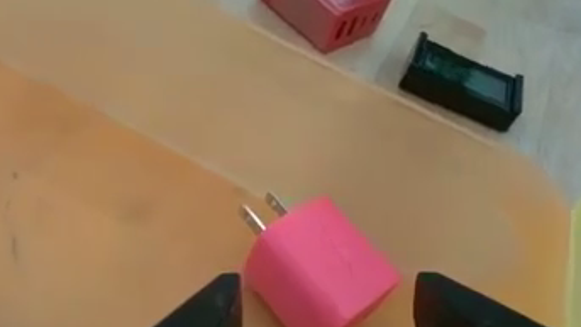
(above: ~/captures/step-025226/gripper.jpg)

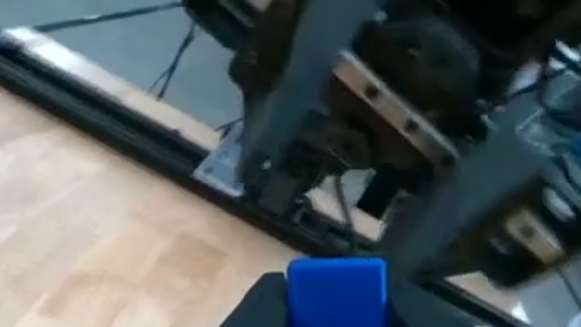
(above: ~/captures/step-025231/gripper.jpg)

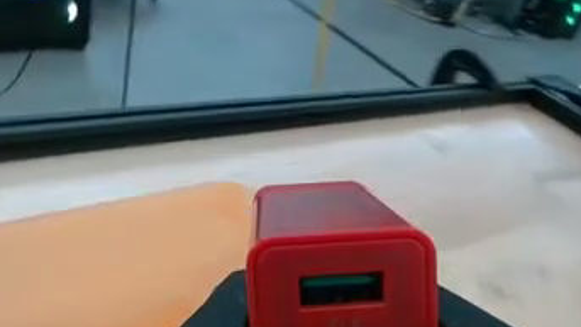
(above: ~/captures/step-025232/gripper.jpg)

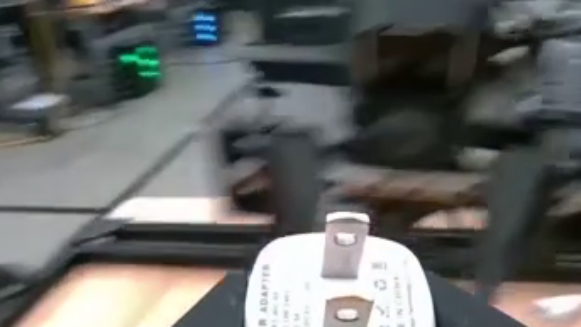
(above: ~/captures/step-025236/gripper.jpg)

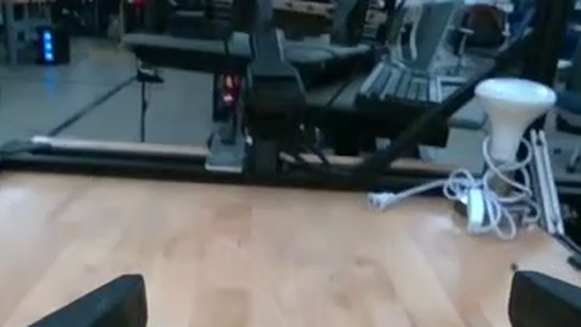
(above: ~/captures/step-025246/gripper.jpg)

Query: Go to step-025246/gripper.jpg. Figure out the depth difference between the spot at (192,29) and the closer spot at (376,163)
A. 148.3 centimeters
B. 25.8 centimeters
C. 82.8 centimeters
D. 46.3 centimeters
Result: D.
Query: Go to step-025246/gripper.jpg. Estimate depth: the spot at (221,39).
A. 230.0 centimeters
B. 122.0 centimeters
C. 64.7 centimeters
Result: B.
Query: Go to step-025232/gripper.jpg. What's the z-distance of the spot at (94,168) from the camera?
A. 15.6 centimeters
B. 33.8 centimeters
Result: B.
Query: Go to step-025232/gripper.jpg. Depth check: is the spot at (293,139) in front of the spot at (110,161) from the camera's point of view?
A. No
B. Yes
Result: A.
